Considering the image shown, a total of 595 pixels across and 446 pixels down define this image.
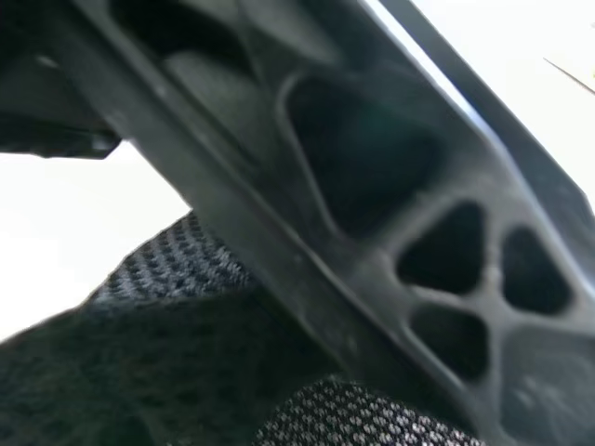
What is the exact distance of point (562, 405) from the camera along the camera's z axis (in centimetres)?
5.1
